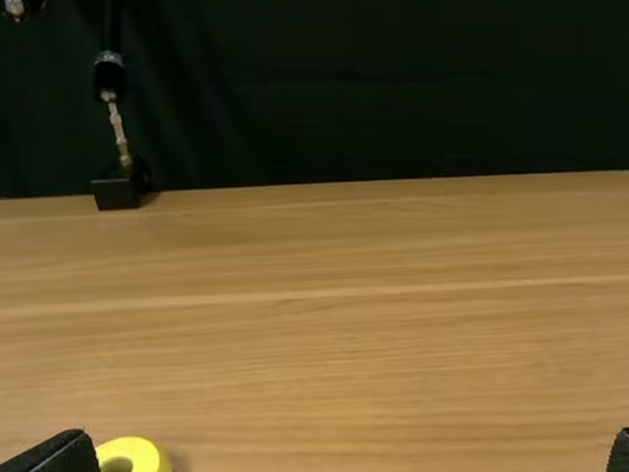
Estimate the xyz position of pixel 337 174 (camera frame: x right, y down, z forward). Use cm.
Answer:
(3.2, -8.4, 74.2)

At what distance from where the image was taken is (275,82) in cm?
68.8

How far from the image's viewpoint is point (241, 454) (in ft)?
0.935

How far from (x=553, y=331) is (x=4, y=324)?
1.333 ft

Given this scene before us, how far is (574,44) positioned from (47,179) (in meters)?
0.710

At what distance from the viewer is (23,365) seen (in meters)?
0.368

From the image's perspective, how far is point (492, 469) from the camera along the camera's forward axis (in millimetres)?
262

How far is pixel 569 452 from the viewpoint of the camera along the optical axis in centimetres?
26.7

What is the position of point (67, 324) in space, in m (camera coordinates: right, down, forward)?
(-0.186, 0.068, 0.408)

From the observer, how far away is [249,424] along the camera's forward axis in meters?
0.304

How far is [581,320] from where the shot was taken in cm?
36.5

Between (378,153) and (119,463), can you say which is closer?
(119,463)

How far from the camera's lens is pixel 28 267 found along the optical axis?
0.493 m

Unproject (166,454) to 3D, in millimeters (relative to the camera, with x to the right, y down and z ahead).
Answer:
(-81, 120, 290)

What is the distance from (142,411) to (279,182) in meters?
0.470

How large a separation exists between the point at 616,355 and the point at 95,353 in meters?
0.352

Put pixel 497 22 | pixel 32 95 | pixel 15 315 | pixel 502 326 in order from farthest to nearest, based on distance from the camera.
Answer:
pixel 32 95
pixel 497 22
pixel 15 315
pixel 502 326

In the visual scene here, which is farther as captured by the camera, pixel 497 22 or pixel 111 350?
pixel 497 22

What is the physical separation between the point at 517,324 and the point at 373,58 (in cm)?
42.0

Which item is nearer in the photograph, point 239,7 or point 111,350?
point 111,350

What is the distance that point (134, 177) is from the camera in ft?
1.960

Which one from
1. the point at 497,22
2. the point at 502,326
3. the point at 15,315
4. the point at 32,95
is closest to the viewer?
the point at 502,326
